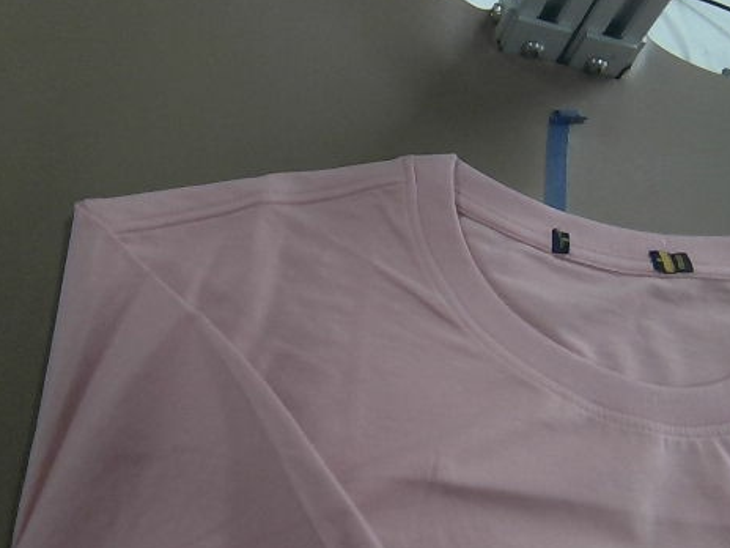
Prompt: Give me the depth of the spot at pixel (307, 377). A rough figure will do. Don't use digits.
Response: ten inches

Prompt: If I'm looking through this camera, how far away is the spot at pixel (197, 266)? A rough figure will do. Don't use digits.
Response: eleven inches

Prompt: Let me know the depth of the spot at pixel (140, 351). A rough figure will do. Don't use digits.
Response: ten inches

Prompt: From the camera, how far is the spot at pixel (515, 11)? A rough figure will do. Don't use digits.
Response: thirteen inches

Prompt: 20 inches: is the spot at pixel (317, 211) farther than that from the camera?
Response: no

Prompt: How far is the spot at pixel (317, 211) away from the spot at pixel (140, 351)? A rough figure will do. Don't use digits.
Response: four inches

